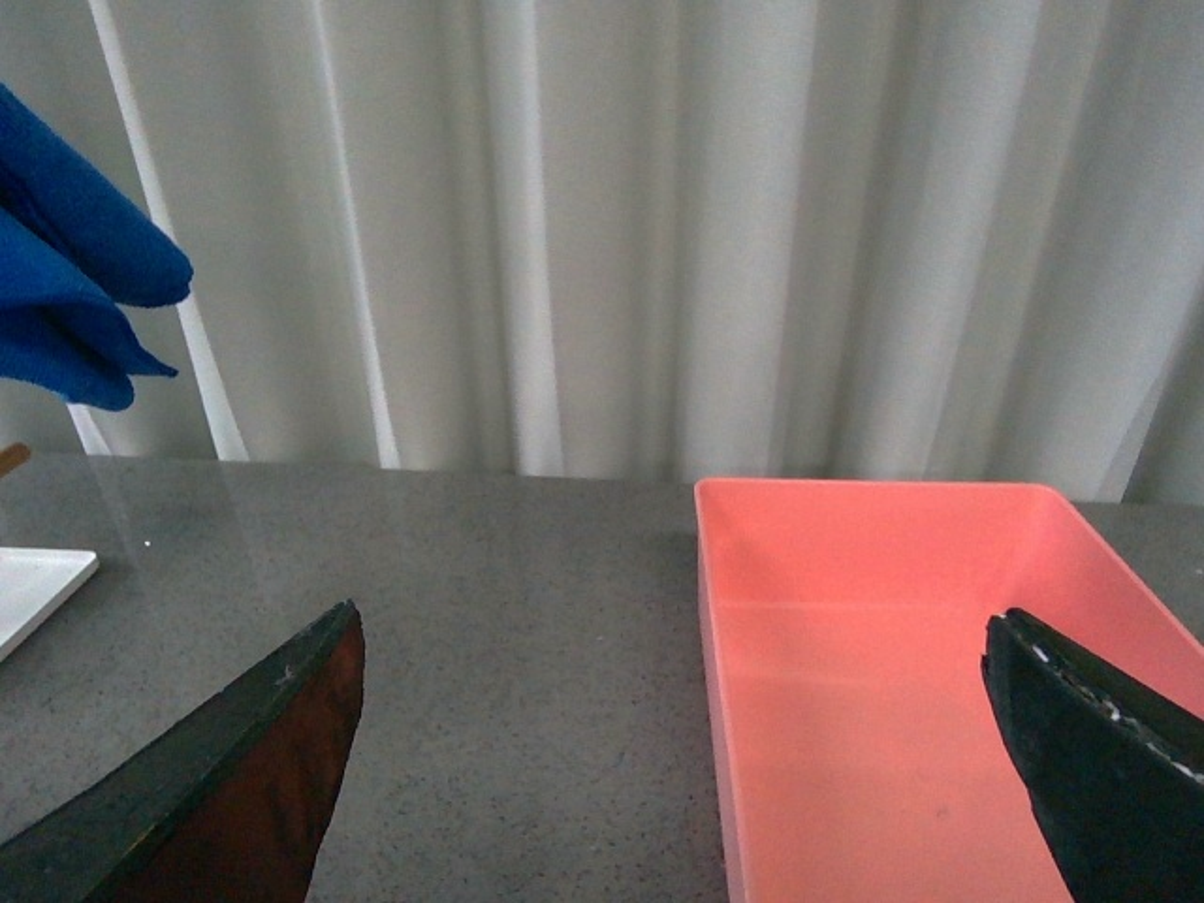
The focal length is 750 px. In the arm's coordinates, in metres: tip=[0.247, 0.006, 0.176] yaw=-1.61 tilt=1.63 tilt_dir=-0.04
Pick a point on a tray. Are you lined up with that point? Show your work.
Tray: at (871, 785)
Going straight down, the gripper lands: below the picture
Gap right in the picture ≈ 0.137 m
Gap up in the picture ≈ 0.214 m
Picture right, in the arm's axes = (cos(yaw), sin(yaw)) = (cos(-1.61), sin(-1.61)) = (-0.039, -0.999)
Picture up, in the arm's axes = (-sin(yaw), cos(yaw)) = (0.999, -0.039)
Move = gap right × picture right + gap up × picture up = 0.137 × (-0.039, -0.999) + 0.214 × (0.999, -0.039) = (0.208, -0.145) m
New position = tip + move = (0.247, 0.006) + (0.208, -0.145) = (0.455, -0.139) m
Distance to move = √(0.208² + (-0.145)²) = 0.254 m
Lined up (within 0.02 m)? 0.254 ≥ 0.02, so no
